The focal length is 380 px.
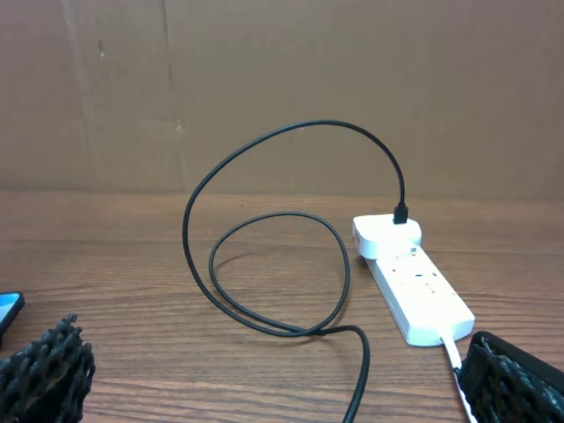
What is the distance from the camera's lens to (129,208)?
0.581 metres

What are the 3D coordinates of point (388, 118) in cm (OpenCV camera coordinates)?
(16.0, -14.1, 57.3)

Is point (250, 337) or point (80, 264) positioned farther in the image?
point (80, 264)

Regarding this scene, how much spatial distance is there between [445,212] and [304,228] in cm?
22.2

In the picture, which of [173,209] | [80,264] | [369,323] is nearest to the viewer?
[369,323]

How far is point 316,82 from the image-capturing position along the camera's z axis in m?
0.555

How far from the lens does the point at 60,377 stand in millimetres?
81

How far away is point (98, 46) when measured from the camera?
21.41 inches

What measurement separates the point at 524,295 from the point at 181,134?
0.503 m

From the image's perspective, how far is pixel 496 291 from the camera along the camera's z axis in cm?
40.3

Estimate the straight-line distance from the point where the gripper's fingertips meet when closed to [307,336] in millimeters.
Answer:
265

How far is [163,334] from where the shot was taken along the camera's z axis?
0.348 metres

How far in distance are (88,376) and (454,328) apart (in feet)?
1.011

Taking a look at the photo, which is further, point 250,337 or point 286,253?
point 286,253

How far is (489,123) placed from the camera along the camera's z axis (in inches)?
22.45

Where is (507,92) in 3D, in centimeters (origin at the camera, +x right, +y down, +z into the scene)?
(32.7, -17.3, 54.9)

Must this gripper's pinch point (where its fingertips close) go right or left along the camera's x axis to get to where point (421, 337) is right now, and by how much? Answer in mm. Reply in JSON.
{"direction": "right", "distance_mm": 121}

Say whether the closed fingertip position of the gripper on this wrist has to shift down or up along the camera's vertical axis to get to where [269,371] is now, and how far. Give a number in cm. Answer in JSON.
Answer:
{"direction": "down", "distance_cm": 9.6}

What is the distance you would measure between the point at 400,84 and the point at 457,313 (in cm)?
35.0

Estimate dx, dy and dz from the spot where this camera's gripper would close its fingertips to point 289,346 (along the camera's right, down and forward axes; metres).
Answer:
(0.007, 0.084, 0.241)

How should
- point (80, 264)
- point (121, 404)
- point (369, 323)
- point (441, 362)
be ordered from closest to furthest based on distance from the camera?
point (121, 404) < point (441, 362) < point (369, 323) < point (80, 264)

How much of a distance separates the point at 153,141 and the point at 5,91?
0.233 meters

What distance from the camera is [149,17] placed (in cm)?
52.4

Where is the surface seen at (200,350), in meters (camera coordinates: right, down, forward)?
(-0.071, 0.121, 0.330)

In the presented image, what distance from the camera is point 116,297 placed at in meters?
0.394

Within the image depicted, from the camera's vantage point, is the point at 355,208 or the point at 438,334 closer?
the point at 438,334

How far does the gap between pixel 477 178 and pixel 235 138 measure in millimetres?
391
